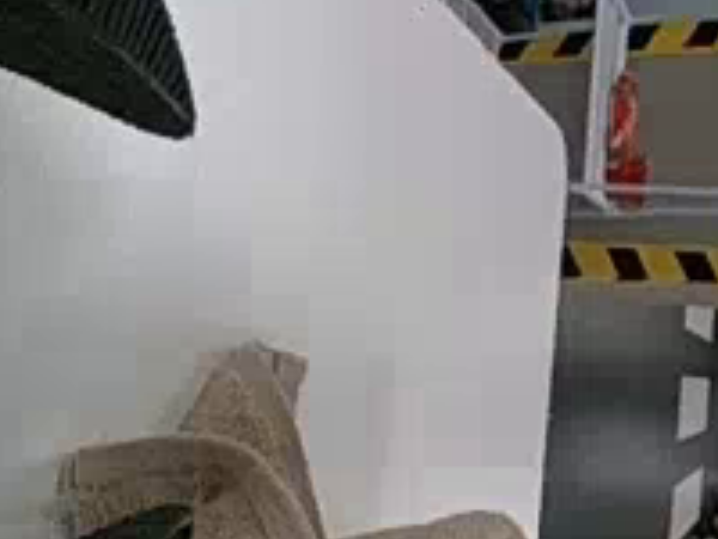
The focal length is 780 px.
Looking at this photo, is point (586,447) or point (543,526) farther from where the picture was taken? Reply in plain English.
I'd go with point (586,447).
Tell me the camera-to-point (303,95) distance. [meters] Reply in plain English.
0.30m, roughly.
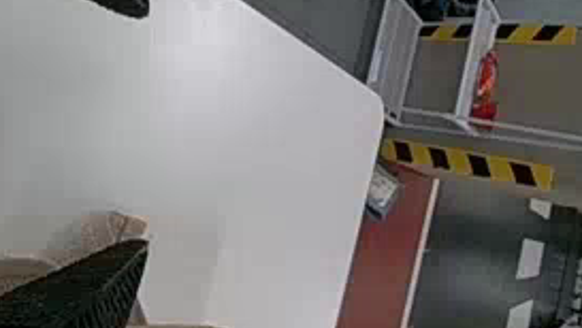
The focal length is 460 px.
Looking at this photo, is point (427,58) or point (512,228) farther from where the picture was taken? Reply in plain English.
I'd go with point (512,228).
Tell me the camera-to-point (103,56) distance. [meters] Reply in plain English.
0.28m, roughly.
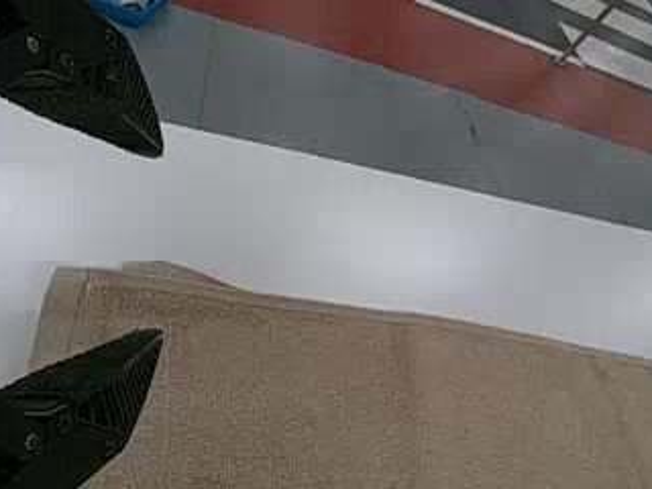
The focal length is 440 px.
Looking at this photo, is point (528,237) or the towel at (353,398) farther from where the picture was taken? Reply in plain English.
I'd go with point (528,237).
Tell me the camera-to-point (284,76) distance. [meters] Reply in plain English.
1.80m, roughly.
